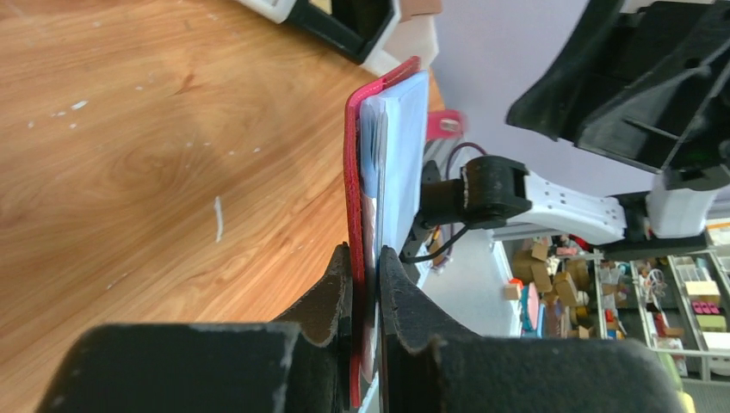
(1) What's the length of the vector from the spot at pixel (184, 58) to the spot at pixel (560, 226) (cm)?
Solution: around 48.8 centimetres
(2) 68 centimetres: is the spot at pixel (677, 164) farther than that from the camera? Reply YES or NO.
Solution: NO
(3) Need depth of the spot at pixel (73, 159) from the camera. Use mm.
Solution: around 202 millimetres
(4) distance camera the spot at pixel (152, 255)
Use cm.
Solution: around 23.0 centimetres
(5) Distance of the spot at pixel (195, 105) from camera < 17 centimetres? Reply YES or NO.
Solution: NO
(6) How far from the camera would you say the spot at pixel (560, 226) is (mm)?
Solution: around 515 millimetres
